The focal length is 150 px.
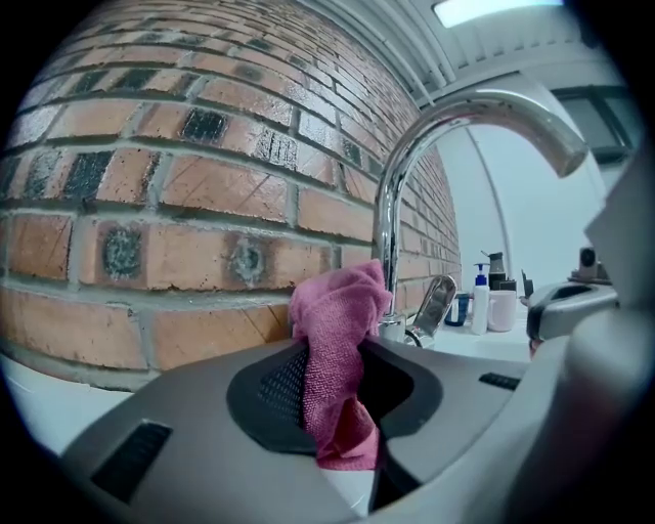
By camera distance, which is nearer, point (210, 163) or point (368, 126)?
point (210, 163)

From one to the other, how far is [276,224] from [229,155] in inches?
3.16

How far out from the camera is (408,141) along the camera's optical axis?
9.4cm

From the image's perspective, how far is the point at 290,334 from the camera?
13.9cm

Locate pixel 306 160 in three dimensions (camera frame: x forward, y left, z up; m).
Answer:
(0.164, 0.026, 0.119)

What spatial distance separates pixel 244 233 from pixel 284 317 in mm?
84

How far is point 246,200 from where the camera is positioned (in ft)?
0.40

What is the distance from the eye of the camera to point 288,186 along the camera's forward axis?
148mm

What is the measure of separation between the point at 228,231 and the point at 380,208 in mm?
125

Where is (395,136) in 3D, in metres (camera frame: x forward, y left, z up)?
(0.365, -0.201, 0.369)

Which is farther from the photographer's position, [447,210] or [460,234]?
[460,234]

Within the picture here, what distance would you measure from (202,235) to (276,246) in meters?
0.06

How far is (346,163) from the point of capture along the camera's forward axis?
0.687ft

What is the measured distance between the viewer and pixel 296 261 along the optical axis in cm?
15.0

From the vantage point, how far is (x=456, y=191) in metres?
1.02

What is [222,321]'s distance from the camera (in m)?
0.10

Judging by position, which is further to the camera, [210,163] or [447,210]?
[447,210]
